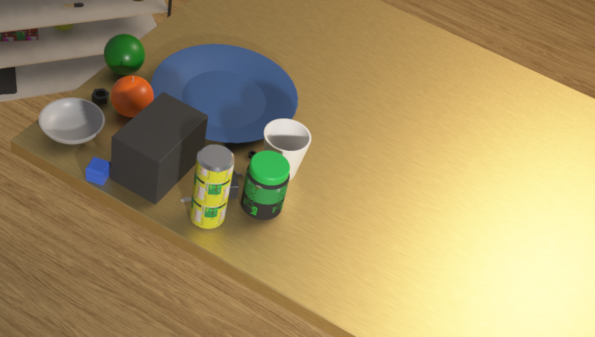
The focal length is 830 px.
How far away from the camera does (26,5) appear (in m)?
2.453

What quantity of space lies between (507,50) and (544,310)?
2118 mm

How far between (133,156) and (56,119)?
20.4cm

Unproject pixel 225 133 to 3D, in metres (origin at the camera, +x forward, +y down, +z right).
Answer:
(1.372, -0.059, -0.119)

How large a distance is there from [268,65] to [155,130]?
0.341m

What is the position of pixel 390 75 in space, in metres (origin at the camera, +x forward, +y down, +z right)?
(1.573, -0.177, 0.177)

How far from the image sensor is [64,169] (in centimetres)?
127.0

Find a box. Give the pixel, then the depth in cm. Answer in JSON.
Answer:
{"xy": [157, 147], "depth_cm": 120.6}

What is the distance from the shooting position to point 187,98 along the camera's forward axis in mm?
1423

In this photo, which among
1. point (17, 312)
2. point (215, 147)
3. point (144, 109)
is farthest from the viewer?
point (17, 312)

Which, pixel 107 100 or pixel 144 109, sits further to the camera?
pixel 107 100

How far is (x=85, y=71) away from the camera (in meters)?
2.690

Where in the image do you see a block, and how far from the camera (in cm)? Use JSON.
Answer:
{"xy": [98, 170], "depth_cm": 124.3}

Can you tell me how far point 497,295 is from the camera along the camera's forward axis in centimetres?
124.8

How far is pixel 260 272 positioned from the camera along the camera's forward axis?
1201 mm

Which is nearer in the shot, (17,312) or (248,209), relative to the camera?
(248,209)

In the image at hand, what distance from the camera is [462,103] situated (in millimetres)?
1553

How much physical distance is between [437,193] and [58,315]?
1.127 meters

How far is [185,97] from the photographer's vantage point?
1.423m
